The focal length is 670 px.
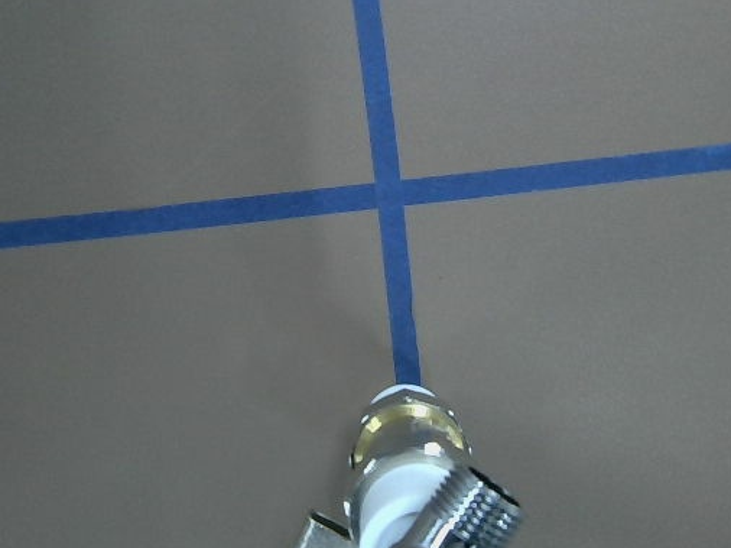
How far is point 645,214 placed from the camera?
0.26m

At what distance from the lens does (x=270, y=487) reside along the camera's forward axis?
0.881ft

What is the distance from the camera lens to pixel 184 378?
263mm

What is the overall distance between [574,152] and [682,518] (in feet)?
0.50

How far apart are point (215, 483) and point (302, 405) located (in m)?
0.05

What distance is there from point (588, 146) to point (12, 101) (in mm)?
219

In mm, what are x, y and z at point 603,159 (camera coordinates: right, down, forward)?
(92, -44, 256)

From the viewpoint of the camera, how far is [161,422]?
265mm

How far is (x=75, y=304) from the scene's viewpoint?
0.849ft

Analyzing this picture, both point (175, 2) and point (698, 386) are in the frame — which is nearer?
point (175, 2)

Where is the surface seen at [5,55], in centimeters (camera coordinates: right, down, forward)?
(-13.5, -8.2, 24.7)

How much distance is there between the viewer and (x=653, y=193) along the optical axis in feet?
0.84

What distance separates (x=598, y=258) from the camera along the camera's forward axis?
260 millimetres

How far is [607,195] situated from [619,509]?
12.6 centimetres

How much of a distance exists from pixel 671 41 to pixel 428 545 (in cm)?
20.7

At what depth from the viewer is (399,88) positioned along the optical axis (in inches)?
9.90

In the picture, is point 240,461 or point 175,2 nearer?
point 175,2

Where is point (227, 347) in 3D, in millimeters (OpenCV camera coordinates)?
(-54, 29, 262)

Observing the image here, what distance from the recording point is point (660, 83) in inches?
9.96

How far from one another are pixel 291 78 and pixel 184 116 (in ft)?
0.14

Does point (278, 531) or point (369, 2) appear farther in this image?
point (278, 531)
